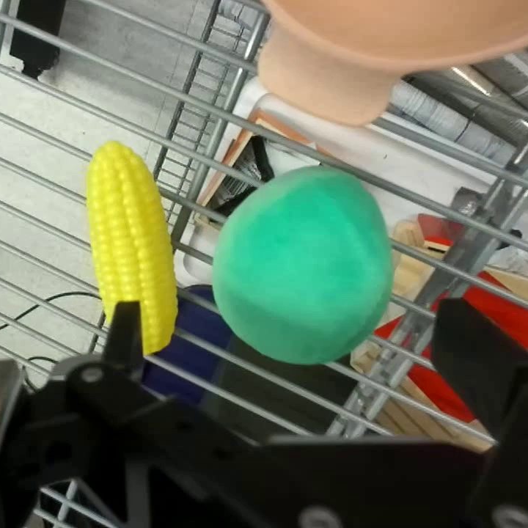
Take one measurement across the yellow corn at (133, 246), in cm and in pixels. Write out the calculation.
Actual size ~ 3.3 cm
Edge pixels: (90, 252), (171, 242)
Size in pixels = sqrt((171 - 90)**2 + (252 - 242)**2) = 82 px
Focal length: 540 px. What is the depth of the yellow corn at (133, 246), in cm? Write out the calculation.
Depth = focal length * actual size / size in pixels = 540 * 3.3 / 82 = 21.7 cm
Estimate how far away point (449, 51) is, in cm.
15.3
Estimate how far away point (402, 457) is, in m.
0.095
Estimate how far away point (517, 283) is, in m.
0.554
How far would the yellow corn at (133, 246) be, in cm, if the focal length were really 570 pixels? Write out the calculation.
Depth = focal length * actual size / size in pixels = 570 * 3.3 / 82 = 22.9 cm
